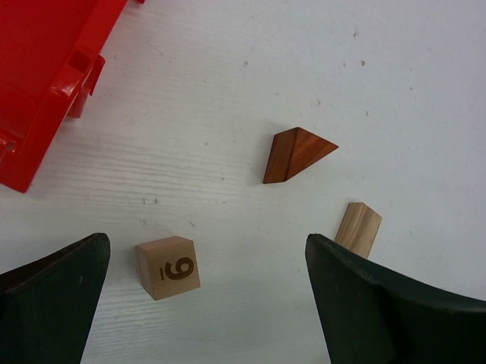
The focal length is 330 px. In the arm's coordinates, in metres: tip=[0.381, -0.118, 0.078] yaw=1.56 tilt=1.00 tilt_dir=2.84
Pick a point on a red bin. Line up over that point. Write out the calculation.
Red bin: pixel (23, 82)
Spot straight below the gripper: (172, 251)
Gap right in the picture: about -0.084 m
Gap up in the picture: about 0.095 m
Picture right, in the arm's axes = (cos(yaw), sin(yaw)) = (cos(1.56), sin(1.56)) = (0.011, 1.000)
Picture up, in the arm's axes = (-sin(yaw), cos(yaw)) = (-1.000, 0.011)
Move = gap right * picture right + gap up * picture up = -0.084 * (0.011, 1.000) + 0.095 * (-1.000, 0.011) = (-0.096, -0.083) m
Target = tip + move = (0.381, -0.118) + (-0.096, -0.083) = (0.285, -0.201) m
Length of the move = sqrt((-0.096)^2 + (-0.083)^2) = 0.127 m
Lined up before moving (within 0.02 m)? 0.127 >= 0.02, so no
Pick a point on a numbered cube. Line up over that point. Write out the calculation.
Numbered cube: pixel (168, 267)
Spot straight below the gripper: (172, 251)
Gap right in the picture: about -0.003 m
Gap up in the picture: about -0.009 m
Picture right, in the arm's axes = (cos(yaw), sin(yaw)) = (cos(1.56), sin(1.56)) = (0.011, 1.000)
Picture up, in the arm's axes = (-sin(yaw), cos(yaw)) = (-1.000, 0.011)
Move = gap right * picture right + gap up * picture up = -0.003 * (0.011, 1.000) + (-0.009) * (-1.000, 0.011) = (0.009, -0.003) m
Target = tip + move = (0.381, -0.118) + (0.009, -0.003) = (0.390, -0.121) m
Length of the move = sqrt(0.009^2 + (-0.003)^2) = 0.009 m
Lined up before moving (within 0.02 m)? 0.009 < 0.02, so yes
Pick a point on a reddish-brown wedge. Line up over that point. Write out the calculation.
Reddish-brown wedge: pixel (294, 155)
Spot straight below the gripper: (172, 251)
Gap right in the picture: about 0.087 m
Gap up in the picture: about 0.067 m
Picture right, in the arm's axes = (cos(yaw), sin(yaw)) = (cos(1.56), sin(1.56)) = (0.011, 1.000)
Picture up, in the arm's axes = (-sin(yaw), cos(yaw)) = (-1.000, 0.011)
Move = gap right * picture right + gap up * picture up = 0.087 * (0.011, 1.000) + 0.067 * (-1.000, 0.011) = (-0.066, 0.088) m
Target = tip + move = (0.381, -0.118) + (-0.066, 0.088) = (0.315, -0.030) m
Length of the move = sqrt((-0.066)^2 + 0.088^2) = 0.110 m
Lined up before moving (within 0.02 m)? 0.110 >= 0.02, so no
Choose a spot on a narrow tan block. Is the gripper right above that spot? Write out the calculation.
Narrow tan block: pixel (359, 228)
Spot straight below the gripper: (172, 251)
Gap right in the picture: about 0.171 m
Gap up in the picture: about 0.016 m
Picture right, in the arm's axes = (cos(yaw), sin(yaw)) = (cos(1.56), sin(1.56)) = (0.011, 1.000)
Picture up, in the arm's axes = (-sin(yaw), cos(yaw)) = (-1.000, 0.011)
Move = gap right * picture right + gap up * picture up = 0.171 * (0.011, 1.000) + 0.016 * (-1.000, 0.011) = (-0.014, 0.171) m
Target = tip + move = (0.381, -0.118) + (-0.014, 0.171) = (0.367, 0.053) m
Length of the move = sqrt((-0.014)^2 + 0.171^2) = 0.172 m
Lined up (within 0.02 m)? 0.172 >= 0.02, so no
